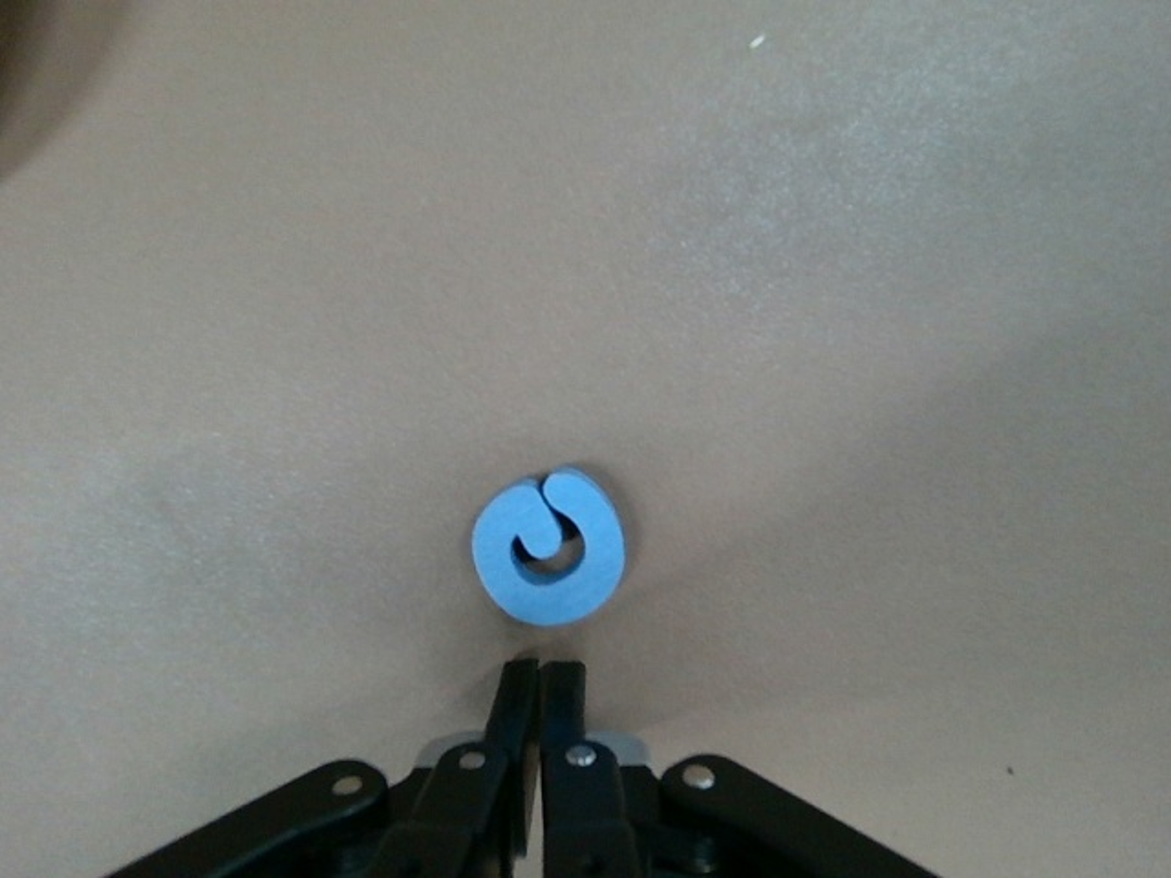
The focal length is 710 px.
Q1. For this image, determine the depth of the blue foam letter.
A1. 5.9 inches

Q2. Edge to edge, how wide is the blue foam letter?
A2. 1.2 inches

